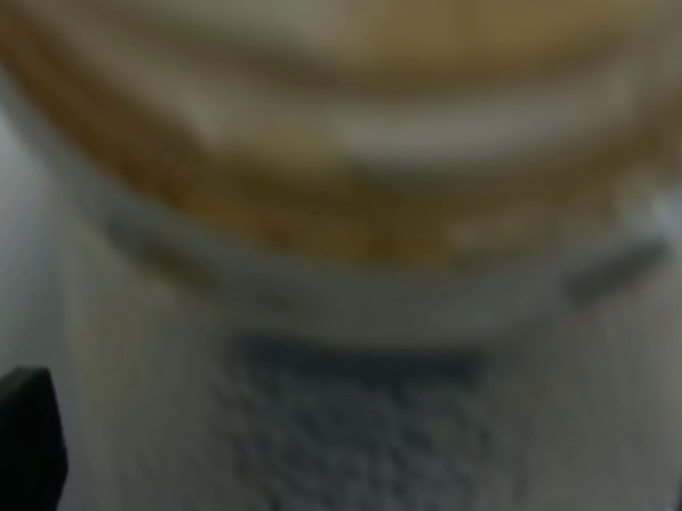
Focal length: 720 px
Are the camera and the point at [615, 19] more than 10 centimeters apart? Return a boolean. True
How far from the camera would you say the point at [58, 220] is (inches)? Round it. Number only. 7
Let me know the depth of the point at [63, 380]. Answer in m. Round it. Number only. 0.15
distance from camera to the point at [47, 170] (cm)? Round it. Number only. 17
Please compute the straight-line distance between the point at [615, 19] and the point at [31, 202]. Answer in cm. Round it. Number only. 17
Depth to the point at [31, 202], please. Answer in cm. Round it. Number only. 17
